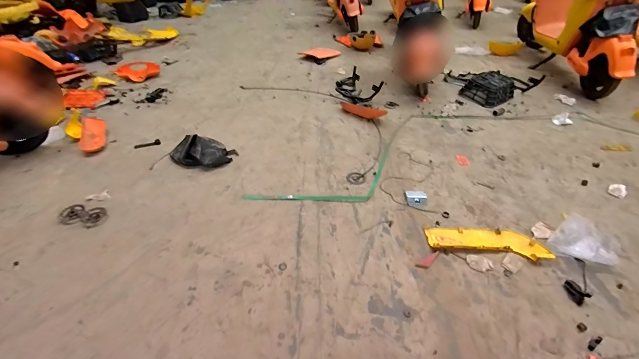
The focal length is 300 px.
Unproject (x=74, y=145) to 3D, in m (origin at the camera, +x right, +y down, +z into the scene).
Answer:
(-1.180, -0.164, 1.424)

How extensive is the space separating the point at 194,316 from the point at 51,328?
36.5 centimetres

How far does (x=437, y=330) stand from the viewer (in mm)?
830

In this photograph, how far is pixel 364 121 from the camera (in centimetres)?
174.9

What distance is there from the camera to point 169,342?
78.8cm

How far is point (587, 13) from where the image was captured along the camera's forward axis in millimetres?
1862

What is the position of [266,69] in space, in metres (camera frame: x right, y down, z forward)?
(-0.424, -0.883, 2.367)

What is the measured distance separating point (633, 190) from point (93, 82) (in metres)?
3.01

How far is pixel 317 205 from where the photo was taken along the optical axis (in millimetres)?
1203

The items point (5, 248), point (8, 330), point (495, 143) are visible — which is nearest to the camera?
point (8, 330)

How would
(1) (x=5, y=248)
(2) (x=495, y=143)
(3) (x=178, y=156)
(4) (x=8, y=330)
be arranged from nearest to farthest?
(4) (x=8, y=330), (1) (x=5, y=248), (3) (x=178, y=156), (2) (x=495, y=143)

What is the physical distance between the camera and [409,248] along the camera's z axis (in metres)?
1.05

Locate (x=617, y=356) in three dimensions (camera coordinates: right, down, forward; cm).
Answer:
(79.3, 47.0, 78.6)

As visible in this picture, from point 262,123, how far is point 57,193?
0.97m

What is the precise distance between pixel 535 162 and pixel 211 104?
5.978 ft

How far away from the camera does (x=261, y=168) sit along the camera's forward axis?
1.36 m

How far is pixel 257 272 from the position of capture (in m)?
0.96

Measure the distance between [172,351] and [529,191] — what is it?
146.2cm

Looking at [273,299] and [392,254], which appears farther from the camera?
[392,254]

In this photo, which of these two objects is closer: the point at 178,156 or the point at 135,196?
the point at 135,196

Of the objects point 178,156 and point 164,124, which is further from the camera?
point 164,124

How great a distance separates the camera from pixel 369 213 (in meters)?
1.17

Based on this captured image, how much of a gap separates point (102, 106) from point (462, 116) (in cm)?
219.2
